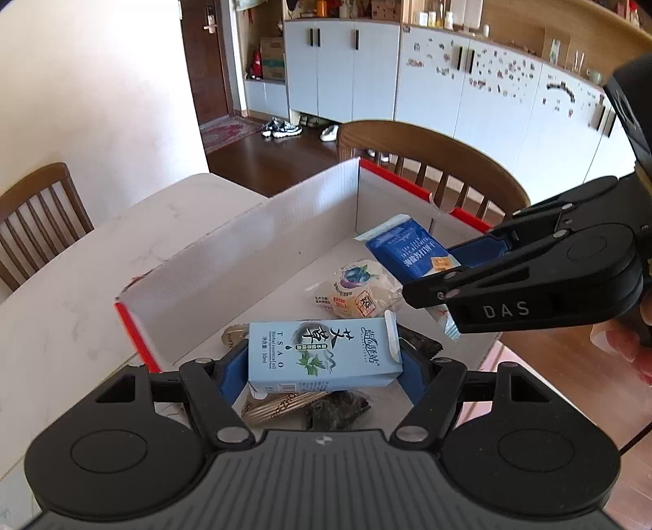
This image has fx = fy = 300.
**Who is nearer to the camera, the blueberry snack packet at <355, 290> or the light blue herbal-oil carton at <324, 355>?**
The light blue herbal-oil carton is closest.

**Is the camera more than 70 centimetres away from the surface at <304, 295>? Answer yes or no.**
No.

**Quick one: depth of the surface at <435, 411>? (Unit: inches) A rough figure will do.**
Around 3 inches.

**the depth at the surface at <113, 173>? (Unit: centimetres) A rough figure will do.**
It's about 90 centimetres away.

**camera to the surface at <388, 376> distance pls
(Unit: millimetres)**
Roughly 125 millimetres.

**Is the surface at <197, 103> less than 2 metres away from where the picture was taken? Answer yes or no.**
No.

